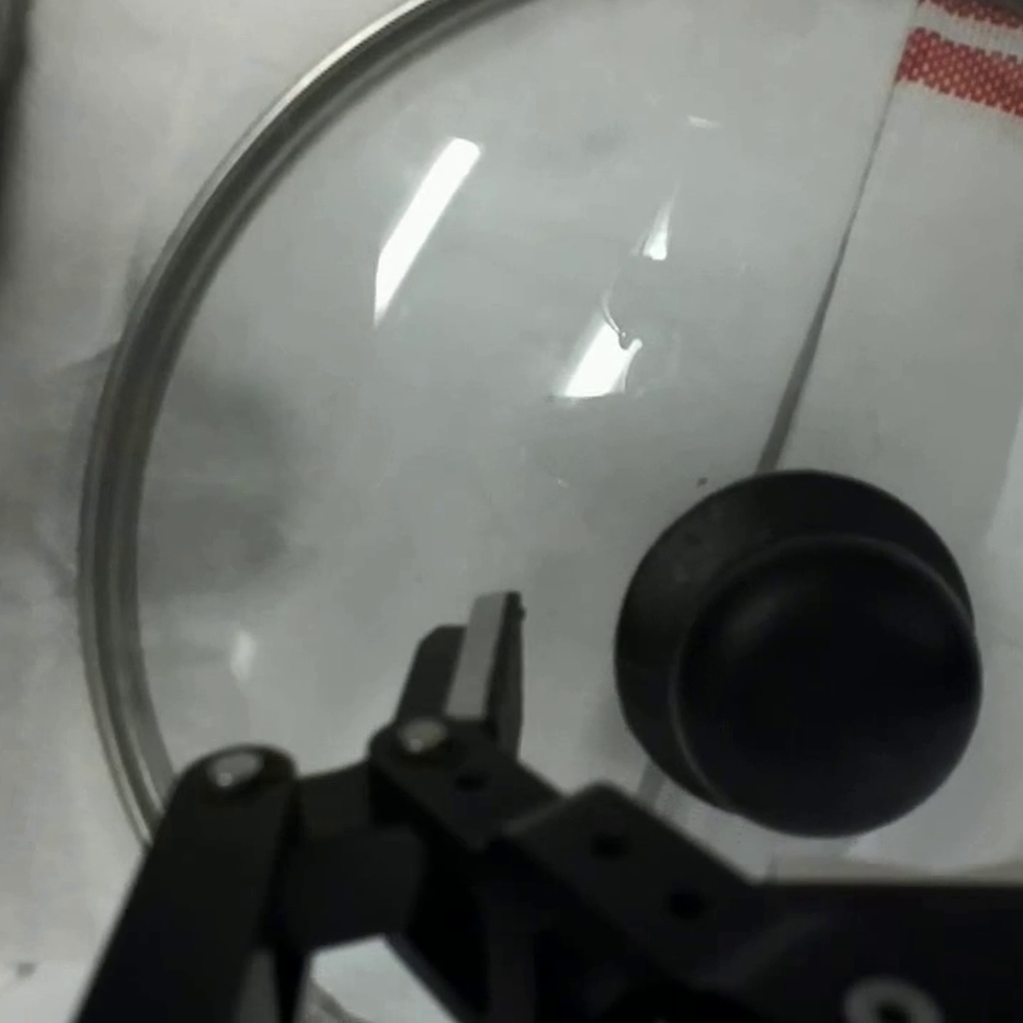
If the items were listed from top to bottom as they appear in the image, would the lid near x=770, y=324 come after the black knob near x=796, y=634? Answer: No.
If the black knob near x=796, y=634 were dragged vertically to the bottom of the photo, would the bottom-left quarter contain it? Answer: No.
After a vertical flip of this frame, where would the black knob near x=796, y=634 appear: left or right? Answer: Right.
